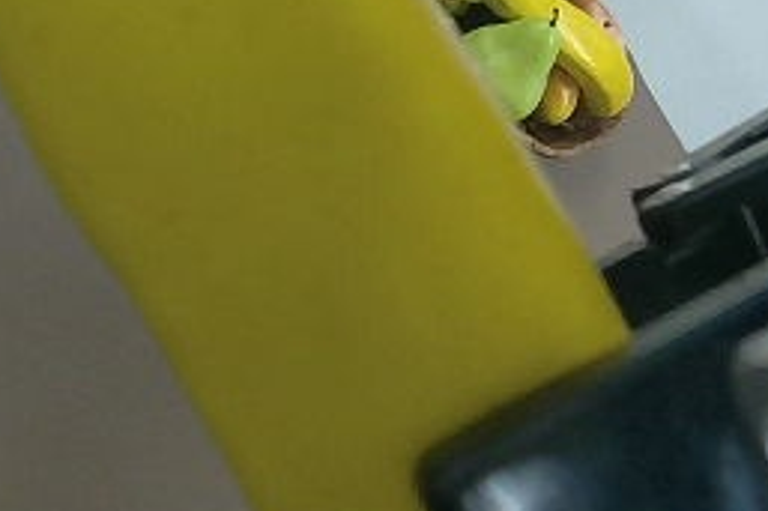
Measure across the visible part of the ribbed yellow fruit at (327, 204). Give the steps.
Real size ≈ 3.7 cm
Endpoints: (137, 306), (498, 114)
Size in the image = √((498 - 137)² + (306 - 114)²) = 409 px
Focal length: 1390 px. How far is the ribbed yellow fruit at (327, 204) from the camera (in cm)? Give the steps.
Distance = focal length · real size / size in the image = 1390 · 3.7 / 409 = 12.6 cm
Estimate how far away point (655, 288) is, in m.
0.18
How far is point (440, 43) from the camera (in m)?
0.12
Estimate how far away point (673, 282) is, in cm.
18.1
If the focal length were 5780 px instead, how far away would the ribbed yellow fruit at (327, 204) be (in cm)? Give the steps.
Distance = focal length · real size / size in the image = 5780 · 3.7 / 409 = 52.3 cm
